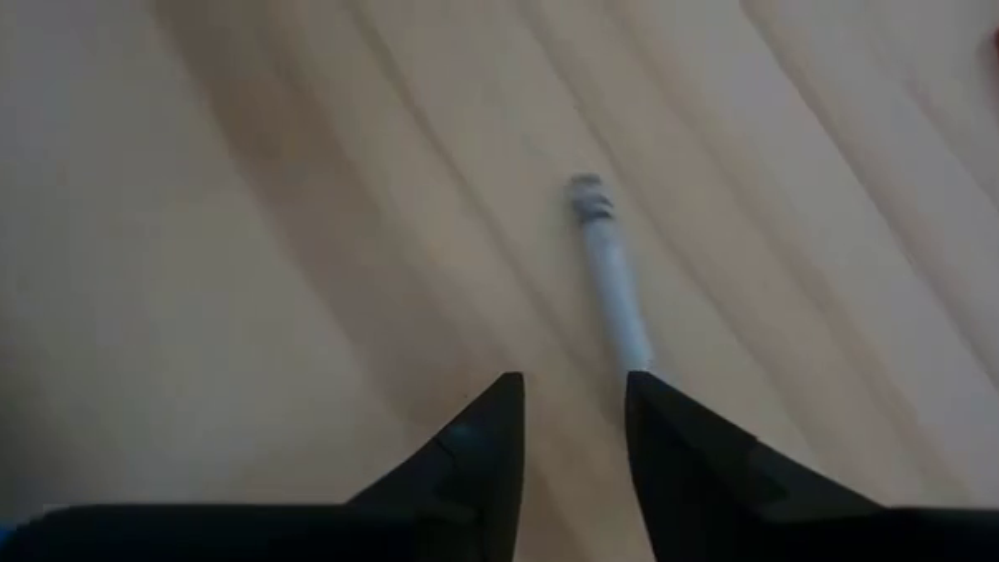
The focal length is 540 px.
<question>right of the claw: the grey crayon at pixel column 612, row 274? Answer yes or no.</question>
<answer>Yes</answer>
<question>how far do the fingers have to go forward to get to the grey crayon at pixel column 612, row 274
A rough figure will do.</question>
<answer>0.04 metres</answer>
